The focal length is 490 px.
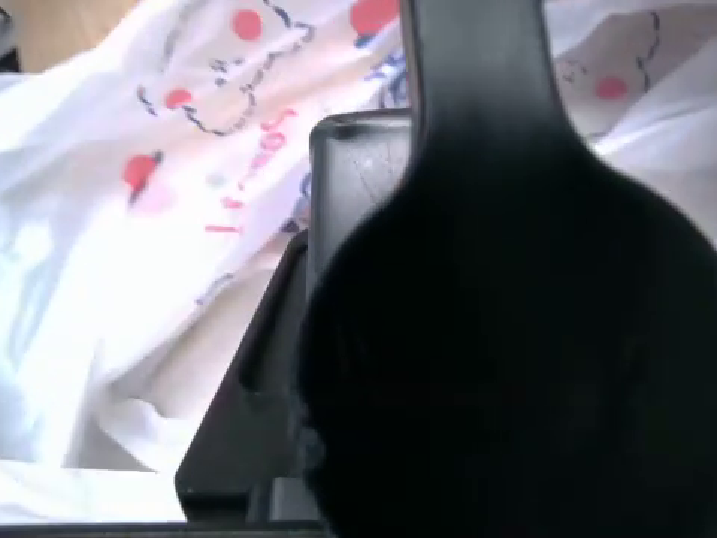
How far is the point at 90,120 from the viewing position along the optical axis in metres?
0.183

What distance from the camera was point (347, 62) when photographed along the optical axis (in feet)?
0.679

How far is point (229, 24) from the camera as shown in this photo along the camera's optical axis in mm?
183

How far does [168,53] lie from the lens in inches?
7.11

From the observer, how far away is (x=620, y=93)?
0.201 metres

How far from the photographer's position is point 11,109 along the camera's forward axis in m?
0.172

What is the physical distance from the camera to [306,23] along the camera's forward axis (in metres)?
0.191

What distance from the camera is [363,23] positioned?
198 millimetres

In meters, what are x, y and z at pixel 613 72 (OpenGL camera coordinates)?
(0.104, 0.080, -0.199)

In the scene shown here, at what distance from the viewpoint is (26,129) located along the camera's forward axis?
17.3 centimetres

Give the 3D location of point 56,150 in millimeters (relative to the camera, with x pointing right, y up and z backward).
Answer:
(-114, 45, -183)
